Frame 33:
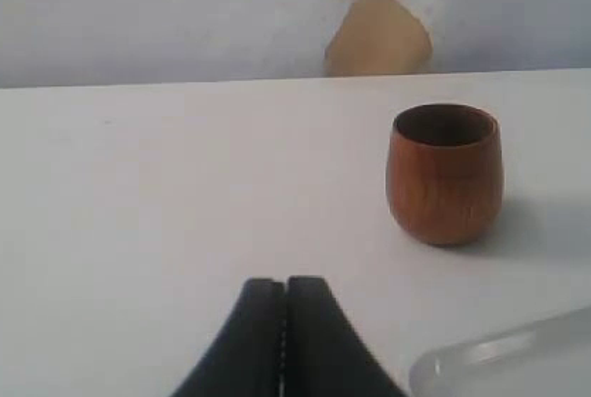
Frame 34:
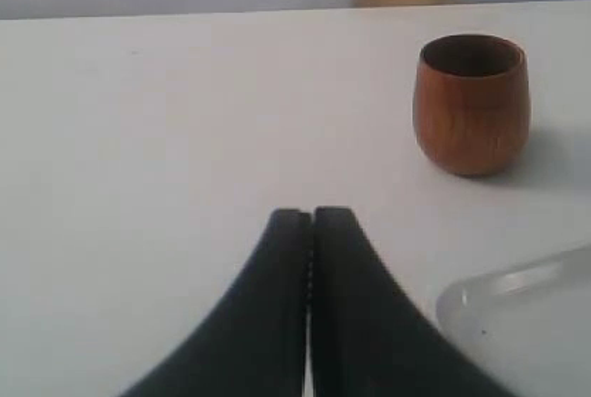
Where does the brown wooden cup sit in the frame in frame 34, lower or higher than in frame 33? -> higher
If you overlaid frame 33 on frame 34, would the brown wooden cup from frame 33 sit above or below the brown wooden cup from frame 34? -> below
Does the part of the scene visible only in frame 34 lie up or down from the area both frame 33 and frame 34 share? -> down
